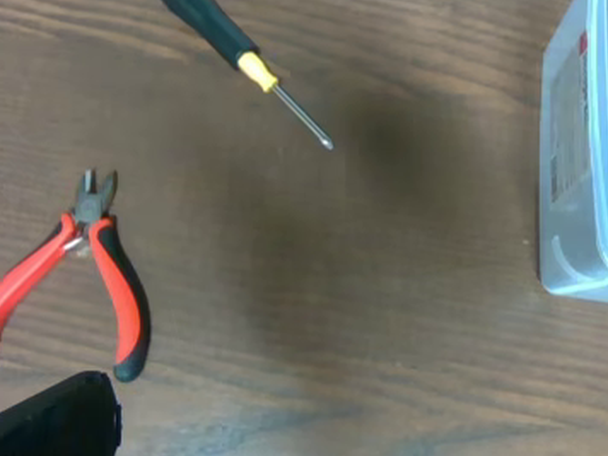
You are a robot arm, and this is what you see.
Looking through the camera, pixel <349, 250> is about 305 millimeters away.
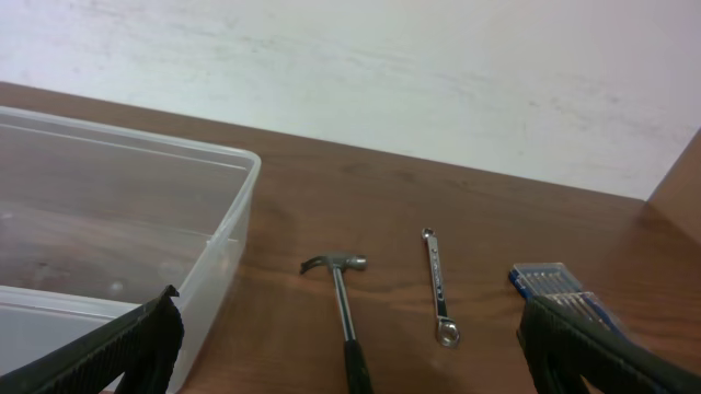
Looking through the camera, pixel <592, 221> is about 541 millimeters away.
